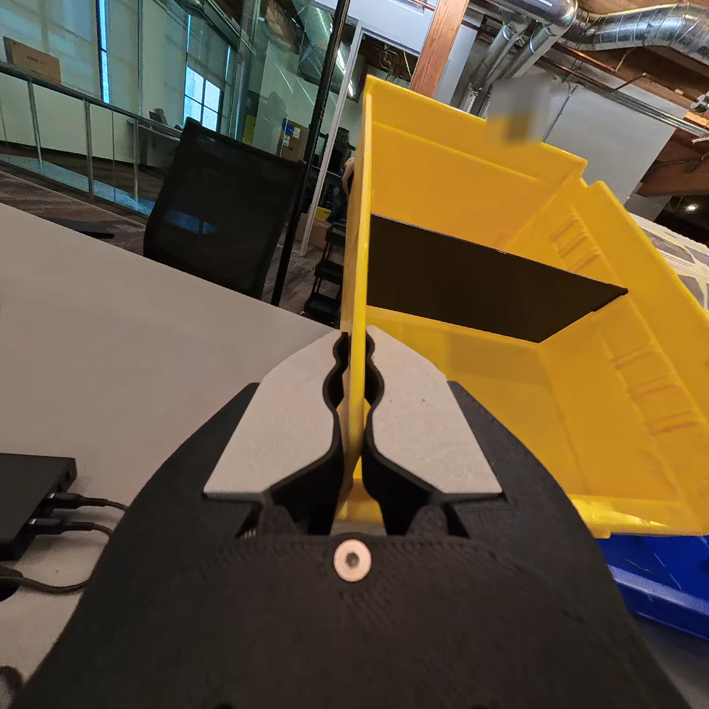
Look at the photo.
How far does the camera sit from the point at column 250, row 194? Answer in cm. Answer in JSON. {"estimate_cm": 87.2}
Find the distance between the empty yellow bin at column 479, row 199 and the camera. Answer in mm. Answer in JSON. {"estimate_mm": 284}
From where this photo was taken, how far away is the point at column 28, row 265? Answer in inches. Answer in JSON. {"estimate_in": 20.1}
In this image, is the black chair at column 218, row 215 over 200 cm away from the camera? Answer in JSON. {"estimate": false}
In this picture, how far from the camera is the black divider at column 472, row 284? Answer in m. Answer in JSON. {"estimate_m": 0.213}
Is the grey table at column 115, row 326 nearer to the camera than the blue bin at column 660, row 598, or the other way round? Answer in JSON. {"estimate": "blue bin"}
